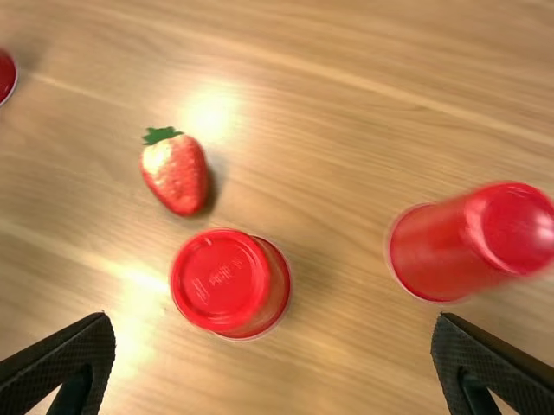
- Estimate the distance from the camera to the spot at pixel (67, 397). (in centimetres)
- ~8.1 centimeters
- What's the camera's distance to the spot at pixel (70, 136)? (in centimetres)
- ~36.0 centimeters
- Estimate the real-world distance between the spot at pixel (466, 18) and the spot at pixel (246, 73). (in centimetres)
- ~26.3 centimeters
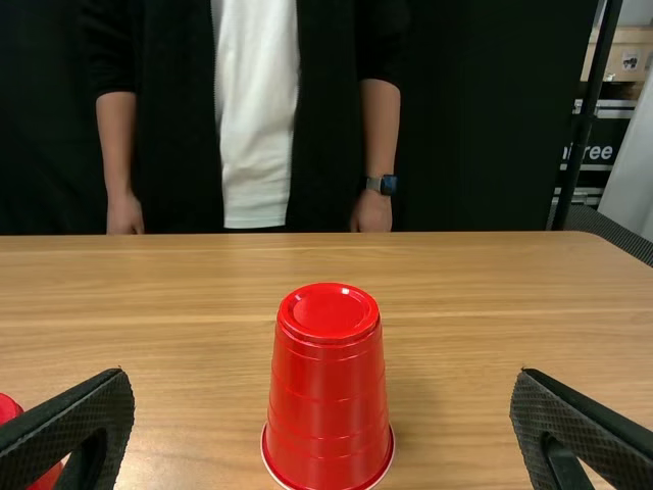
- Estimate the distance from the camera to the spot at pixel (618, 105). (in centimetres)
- ~206.0 centimeters
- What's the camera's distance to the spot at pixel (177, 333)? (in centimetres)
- ~40.5 centimeters
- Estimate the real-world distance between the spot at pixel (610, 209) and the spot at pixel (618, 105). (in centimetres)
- ~55.2 centimeters
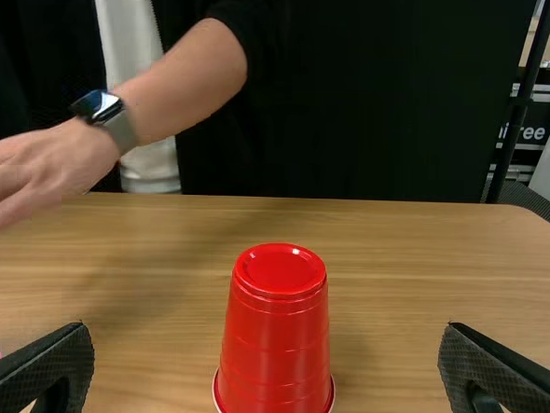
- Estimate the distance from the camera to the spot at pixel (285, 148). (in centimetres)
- ~68.6 centimeters
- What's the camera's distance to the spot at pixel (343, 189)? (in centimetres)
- ~72.5 centimeters
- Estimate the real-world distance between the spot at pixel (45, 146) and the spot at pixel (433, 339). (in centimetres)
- ~38.8 centimeters
